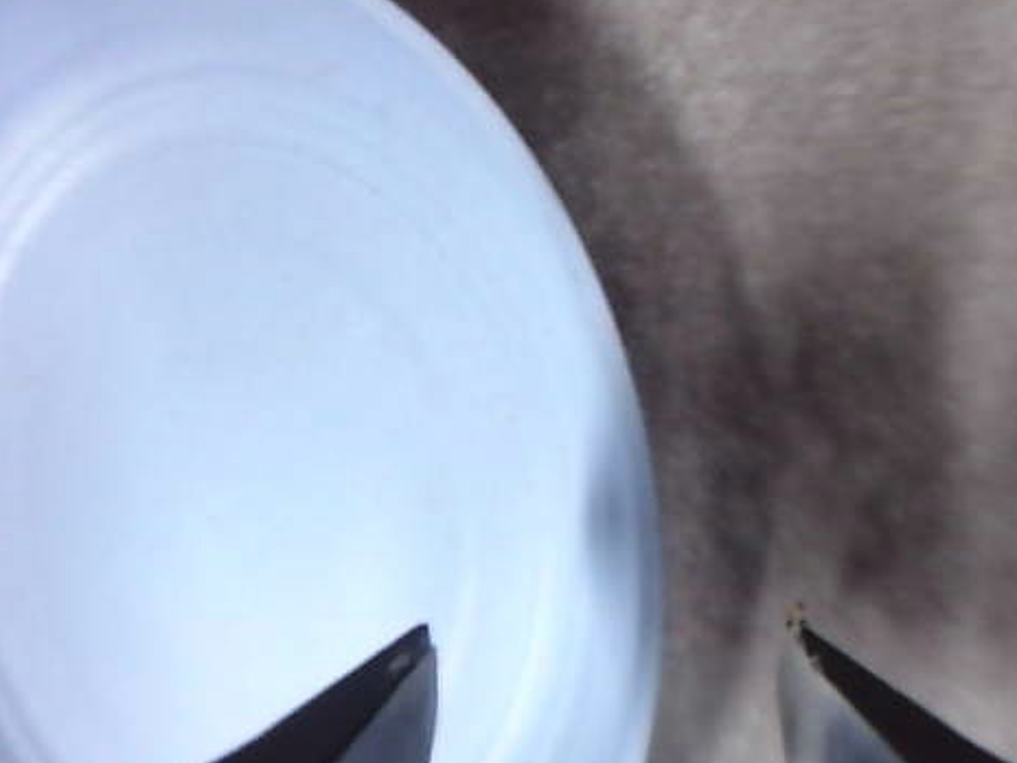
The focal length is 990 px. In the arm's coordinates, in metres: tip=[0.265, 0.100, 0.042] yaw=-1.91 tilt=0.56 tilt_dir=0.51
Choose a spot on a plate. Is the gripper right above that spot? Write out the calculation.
Plate: at (264, 384)
Spot straight below the gripper: (705, 648)
Gap right in the image: about -0.081 m
Gap up in the image: about 0.041 m
Image right, in the arm's axes = (cos(yaw), sin(yaw)) = (cos(-1.91), sin(-1.91)) = (-0.333, -0.943)
Image up, in the arm's axes = (-sin(yaw), cos(yaw)) = (0.943, -0.333)
Move = gap right * image right + gap up * image up = -0.081 * (-0.333, -0.943) + 0.041 * (0.943, -0.333) = (0.066, 0.063) m
Goal = tip + move = (0.265, 0.100) + (0.066, 0.063) = (0.331, 0.163) m
Distance to move = sqrt(0.066^2 + 0.063^2) = 0.091 m
Lined up (within 0.02 m)? 0.091 >= 0.02, so no
